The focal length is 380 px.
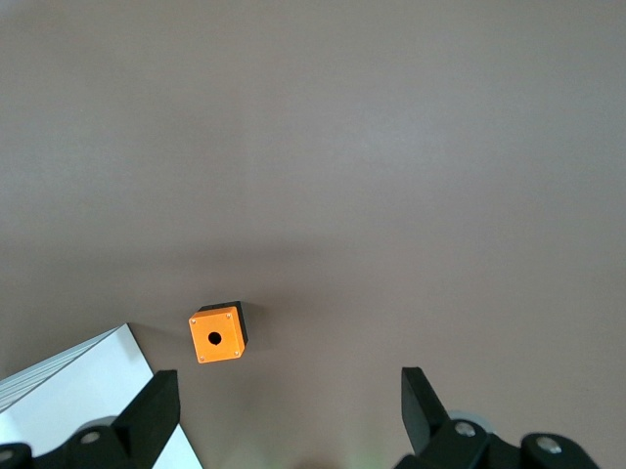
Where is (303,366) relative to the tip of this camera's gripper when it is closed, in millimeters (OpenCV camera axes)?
(-10, 174, 512)

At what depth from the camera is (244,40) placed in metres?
0.601

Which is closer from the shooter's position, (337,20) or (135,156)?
(337,20)

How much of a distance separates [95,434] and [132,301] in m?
0.625

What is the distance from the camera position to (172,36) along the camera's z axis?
604mm

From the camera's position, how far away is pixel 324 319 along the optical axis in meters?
0.661

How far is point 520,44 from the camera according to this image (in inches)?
23.02

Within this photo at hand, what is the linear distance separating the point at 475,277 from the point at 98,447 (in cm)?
63.4

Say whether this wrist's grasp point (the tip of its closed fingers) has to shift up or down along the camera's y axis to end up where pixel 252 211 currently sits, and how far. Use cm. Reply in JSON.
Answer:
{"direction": "up", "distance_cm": 10.1}

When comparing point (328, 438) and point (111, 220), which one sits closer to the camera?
point (111, 220)

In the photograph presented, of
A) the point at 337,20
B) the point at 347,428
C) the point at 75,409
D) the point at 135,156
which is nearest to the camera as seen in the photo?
the point at 75,409

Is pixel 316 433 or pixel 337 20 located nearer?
pixel 337 20

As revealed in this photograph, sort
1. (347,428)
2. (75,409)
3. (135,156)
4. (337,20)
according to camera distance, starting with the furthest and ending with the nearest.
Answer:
(347,428)
(135,156)
(337,20)
(75,409)

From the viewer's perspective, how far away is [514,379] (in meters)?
0.663

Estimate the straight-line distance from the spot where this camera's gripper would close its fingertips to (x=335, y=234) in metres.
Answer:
0.482

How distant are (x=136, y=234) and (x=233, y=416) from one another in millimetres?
375

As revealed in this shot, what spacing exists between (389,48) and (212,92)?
0.958ft

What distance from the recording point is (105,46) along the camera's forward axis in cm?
61.0

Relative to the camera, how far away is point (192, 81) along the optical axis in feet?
2.012

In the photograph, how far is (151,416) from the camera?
0.407 feet

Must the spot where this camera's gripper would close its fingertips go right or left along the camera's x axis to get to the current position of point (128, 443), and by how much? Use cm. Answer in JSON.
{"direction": "left", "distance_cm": 4.5}

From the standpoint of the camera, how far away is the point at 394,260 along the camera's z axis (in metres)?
0.642

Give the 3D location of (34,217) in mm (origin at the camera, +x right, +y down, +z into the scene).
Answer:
(-490, -33, 655)

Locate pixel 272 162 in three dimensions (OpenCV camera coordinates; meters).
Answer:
(-0.071, -0.121, 0.627)

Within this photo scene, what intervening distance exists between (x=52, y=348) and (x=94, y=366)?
0.678 feet

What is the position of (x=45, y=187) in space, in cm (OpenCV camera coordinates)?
(-46.5, -8.5, 64.7)

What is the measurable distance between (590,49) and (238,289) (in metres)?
0.683
